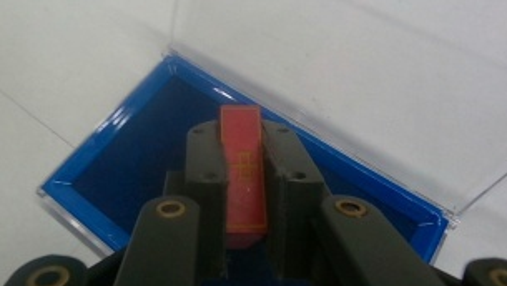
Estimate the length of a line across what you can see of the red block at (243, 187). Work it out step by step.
Real size: about 3.9 cm
Edges: (239, 104), (247, 247)
Size in the image = sqrt((247 - 239)^2 + (247 - 104)^2) = 143 px
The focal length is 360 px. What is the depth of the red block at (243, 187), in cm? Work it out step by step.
Distance = focal length * real size / size in the image = 360 * 3.9 / 143 = 9.8 cm
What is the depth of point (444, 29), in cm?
19.2
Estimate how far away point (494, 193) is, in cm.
15.2
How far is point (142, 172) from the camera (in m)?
0.145
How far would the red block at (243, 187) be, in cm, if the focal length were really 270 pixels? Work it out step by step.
Distance = focal length * real size / size in the image = 270 * 3.9 / 143 = 7.4 cm
